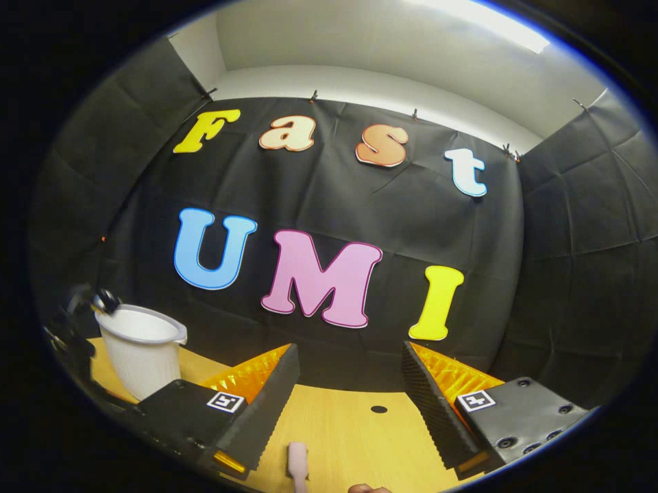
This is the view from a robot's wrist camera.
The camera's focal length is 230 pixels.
[request] The spot at x=469, y=131 vs the spot at x=221, y=353: is the first one nearer the camera? (Y/N)
[reply] N.
[request] Could you tell me how far apart the spot at x=435, y=301 and the spot at x=221, y=353 really are? A rough figure will do.
[reply] ~31 inches.
[request] Estimate how far from the lens the spot at x=341, y=337 is. A rough figure will do.
[reply] ~25 inches.
[request] Give me the depth of the spot at x=367, y=261. A rough figure will do.
[reply] ~27 inches.
[request] Depth reading at the spot at x=435, y=301? A rough figure will do.
[reply] ~26 inches.
[request] Estimate depth: the spot at x=177, y=263. A rough figure will do.
[reply] ~26 inches.
[request] How much distance separates the camera from the spot at x=373, y=217? A rough figure will do.
[reply] ~28 inches.
[request] Find the real distance, not the image one, between the spot at x=367, y=261 and the spot at x=341, y=337. A rough figure will do.
[reply] ~11 inches.
